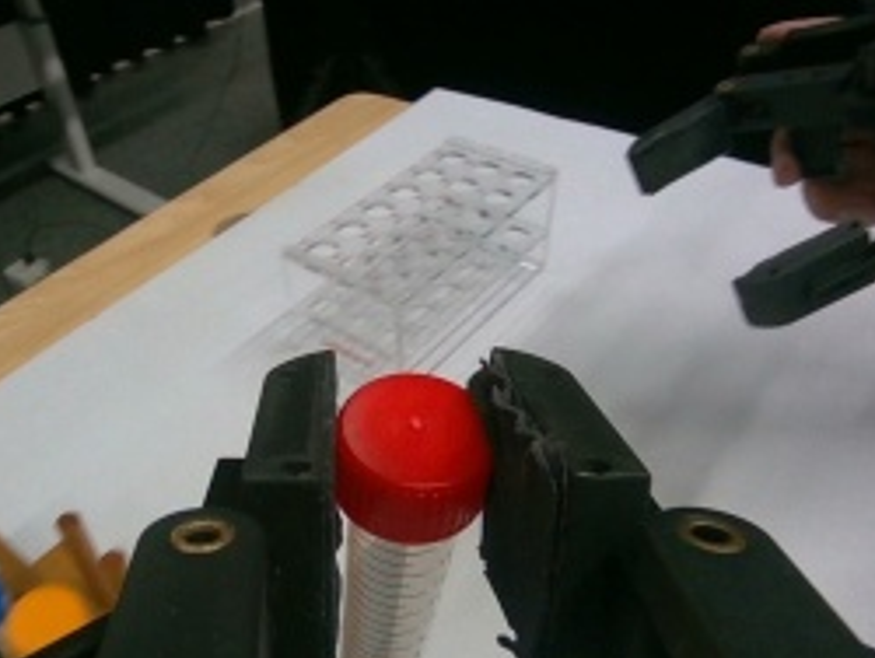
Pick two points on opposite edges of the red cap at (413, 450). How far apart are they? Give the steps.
Actual span ~ 1.9 cm
Edges: (413, 376), (413, 540)
Span in the image = 540 - 376 = 164 px
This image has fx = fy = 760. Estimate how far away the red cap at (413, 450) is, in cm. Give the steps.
Distance = focal length * actual span / span in the image = 760 * 1.9 / 164 = 8.8 cm
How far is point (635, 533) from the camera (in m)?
0.071
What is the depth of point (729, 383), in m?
0.412
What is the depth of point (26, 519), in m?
0.386
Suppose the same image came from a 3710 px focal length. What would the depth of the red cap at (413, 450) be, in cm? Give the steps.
Distance = focal length * actual span / span in the image = 3710 * 1.9 / 164 = 43.0 cm
